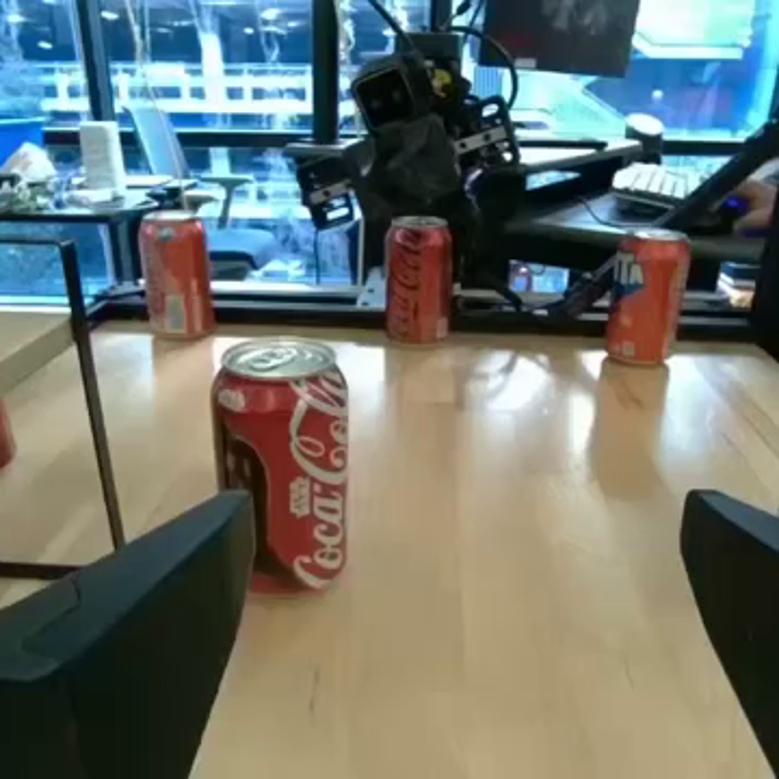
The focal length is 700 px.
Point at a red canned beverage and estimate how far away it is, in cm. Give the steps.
Pixel: (172, 230)
Edge pixels: (169, 213), (184, 335)
Span in the image = sqrt((184 - 169)^2 + (335 - 213)^2) = 123 px
Real span: about 12.1 cm
Depth = focal length * real span / span in the image = 700 * 12.1 / 123 = 68.9 cm
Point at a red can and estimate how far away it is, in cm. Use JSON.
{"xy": [278, 399], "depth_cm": 31.1}
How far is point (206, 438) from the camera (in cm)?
52.2
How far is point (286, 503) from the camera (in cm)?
32.9
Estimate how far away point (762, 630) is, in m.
0.084
